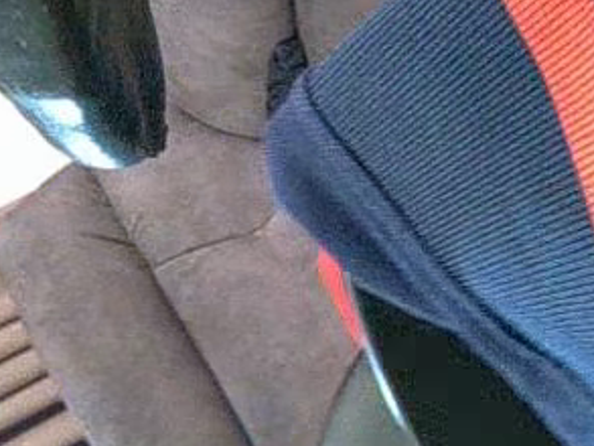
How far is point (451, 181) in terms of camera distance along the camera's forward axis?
116mm

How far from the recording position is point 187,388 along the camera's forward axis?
974 mm

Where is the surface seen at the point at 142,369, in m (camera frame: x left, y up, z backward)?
(0.179, -0.171, -0.960)

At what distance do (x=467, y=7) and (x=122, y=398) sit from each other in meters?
0.919

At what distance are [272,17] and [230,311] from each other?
0.345m

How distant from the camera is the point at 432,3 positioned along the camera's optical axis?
11.0 cm

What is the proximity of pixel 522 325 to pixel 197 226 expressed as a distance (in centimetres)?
82.9

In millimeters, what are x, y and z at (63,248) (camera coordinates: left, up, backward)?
(268, -28, -949)

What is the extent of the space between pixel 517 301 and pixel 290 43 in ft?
2.448

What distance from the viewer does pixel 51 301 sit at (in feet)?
3.129

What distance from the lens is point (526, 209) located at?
0.349ft

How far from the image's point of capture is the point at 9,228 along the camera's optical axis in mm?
1003

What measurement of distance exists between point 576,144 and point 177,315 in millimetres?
892

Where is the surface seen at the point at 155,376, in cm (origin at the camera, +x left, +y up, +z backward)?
(16.6, -17.9, -96.2)

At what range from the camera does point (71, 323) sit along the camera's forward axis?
37.52 inches

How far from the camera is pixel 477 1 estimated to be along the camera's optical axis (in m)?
0.104

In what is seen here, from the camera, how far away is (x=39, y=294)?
38.49 inches

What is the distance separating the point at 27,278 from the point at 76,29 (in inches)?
38.02
